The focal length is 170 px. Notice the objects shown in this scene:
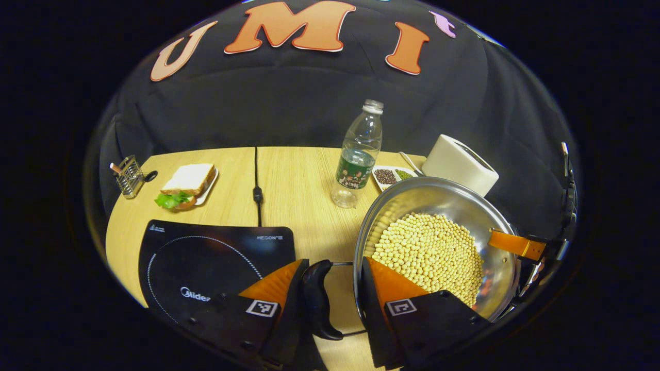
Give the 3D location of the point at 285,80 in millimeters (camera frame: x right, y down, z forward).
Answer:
(-129, -365, 380)

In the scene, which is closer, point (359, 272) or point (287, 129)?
point (359, 272)

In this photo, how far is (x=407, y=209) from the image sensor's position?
211 millimetres

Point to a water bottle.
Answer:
[358,154]

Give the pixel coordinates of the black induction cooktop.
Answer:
(206,263)

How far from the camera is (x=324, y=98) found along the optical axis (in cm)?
45.6

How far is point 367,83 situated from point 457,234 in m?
0.533

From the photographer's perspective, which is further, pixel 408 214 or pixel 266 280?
pixel 408 214

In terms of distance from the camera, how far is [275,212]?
0.275m

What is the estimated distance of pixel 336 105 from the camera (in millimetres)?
481

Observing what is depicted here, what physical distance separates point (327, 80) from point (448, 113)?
0.532 m

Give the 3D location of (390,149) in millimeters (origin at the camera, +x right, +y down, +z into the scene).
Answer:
(255, -185, 643)

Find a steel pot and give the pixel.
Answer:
(438, 188)

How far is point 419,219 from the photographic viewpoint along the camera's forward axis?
0.211 meters

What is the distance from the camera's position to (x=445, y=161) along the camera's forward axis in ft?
1.181

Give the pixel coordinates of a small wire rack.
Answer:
(129, 178)

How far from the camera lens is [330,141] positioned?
0.581 metres

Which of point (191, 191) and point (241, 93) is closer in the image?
point (191, 191)

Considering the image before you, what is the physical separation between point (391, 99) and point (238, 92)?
0.512 metres

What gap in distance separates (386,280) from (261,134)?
22.23 inches

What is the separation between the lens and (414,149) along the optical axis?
652 millimetres

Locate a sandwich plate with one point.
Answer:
(188,183)
